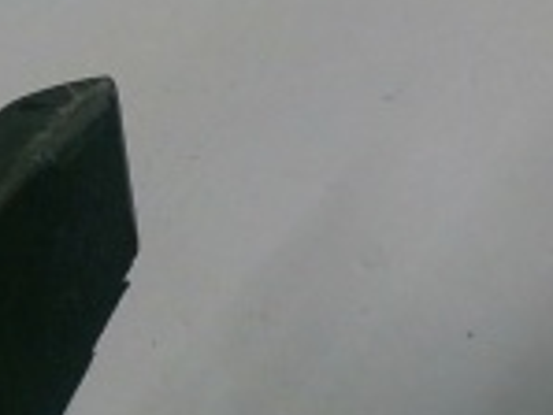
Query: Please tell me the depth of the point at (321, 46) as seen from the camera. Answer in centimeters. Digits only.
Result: 19.1
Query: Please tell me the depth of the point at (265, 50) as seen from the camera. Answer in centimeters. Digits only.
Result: 19.9
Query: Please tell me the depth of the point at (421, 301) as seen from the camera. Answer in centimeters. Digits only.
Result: 14.7
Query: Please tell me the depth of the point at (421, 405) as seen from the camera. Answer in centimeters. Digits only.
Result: 13.6
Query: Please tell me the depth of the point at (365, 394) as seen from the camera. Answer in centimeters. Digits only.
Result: 14.2
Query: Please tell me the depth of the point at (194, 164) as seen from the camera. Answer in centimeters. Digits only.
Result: 18.8
